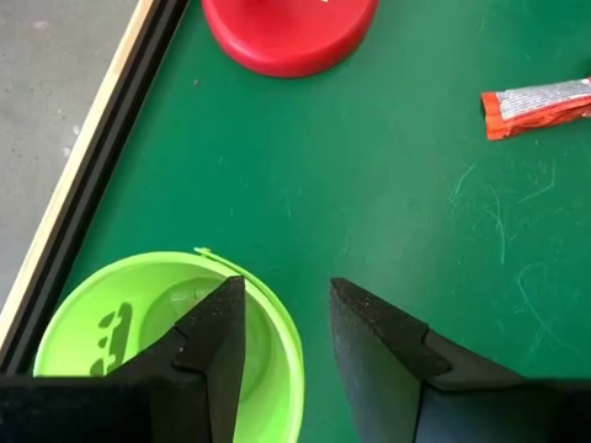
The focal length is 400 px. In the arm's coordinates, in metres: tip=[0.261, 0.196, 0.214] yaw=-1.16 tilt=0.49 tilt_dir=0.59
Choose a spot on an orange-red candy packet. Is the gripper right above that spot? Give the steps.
Orange-red candy packet: pixel (523, 110)
Where the gripper would land: (292, 283)
Error right in the image ~ 0.185 m
Error up in the image ~ 0.135 m
Image right, in the arm's axes = (cos(yaw), sin(yaw)) = (cos(-1.16), sin(-1.16)) = (0.399, -0.917)
Image up, in the arm's axes = (-sin(yaw), cos(yaw)) = (0.917, 0.399)
Move = error right * image right + error up * image up = 0.185 * (0.399, -0.917) + 0.135 * (0.917, 0.399) = (0.198, -0.116) m
New position = tip + move = (0.261, 0.196) + (0.198, -0.116) = (0.459, 0.080) m
Distance to move = sqrt(0.198**2 + (-0.116)**2) = 0.229 m
Lined up (within 0.02 m)? 0.229 >= 0.02, so no
